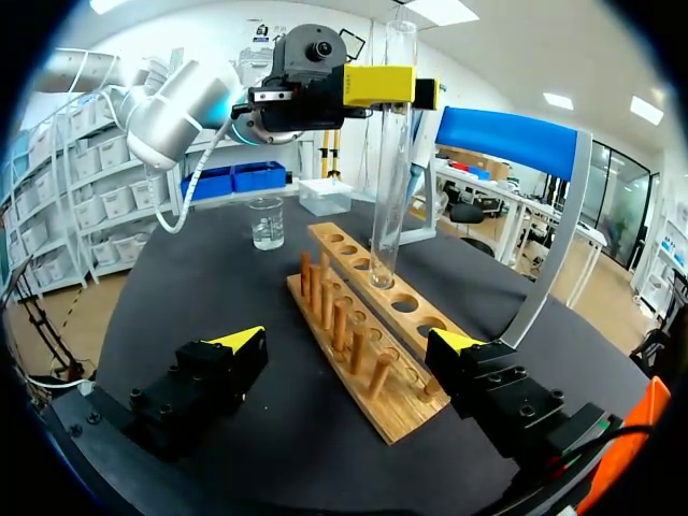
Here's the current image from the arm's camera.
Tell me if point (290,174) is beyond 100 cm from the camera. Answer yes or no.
yes

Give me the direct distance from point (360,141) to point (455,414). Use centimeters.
approx. 268.3 cm

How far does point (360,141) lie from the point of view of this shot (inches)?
approx. 95.4 in

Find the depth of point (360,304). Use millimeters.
approx. 267 mm

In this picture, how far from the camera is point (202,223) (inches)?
approx. 19.5 in

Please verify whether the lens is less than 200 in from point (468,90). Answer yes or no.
yes

